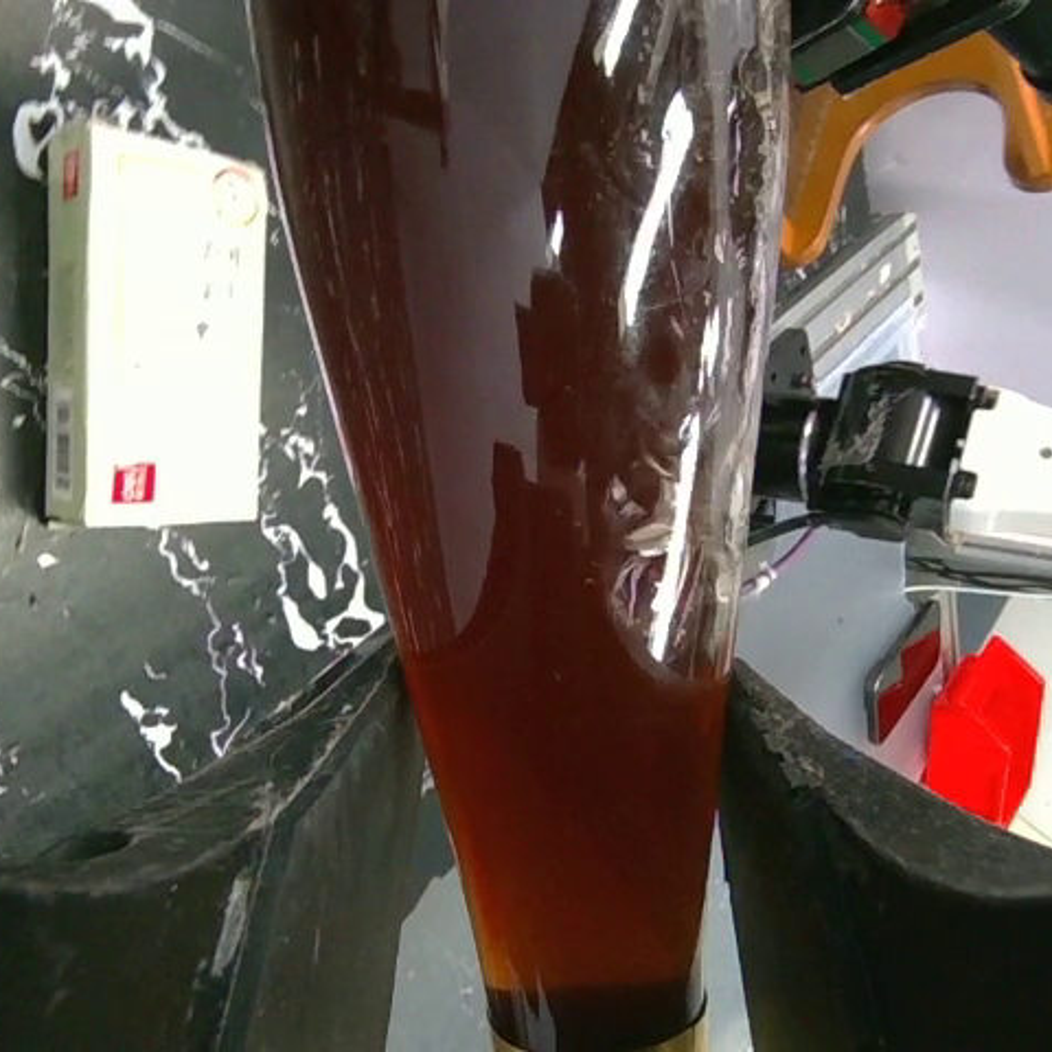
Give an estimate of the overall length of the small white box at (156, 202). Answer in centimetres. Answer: 10.9 centimetres.
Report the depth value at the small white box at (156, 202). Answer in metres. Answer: 0.266 metres.
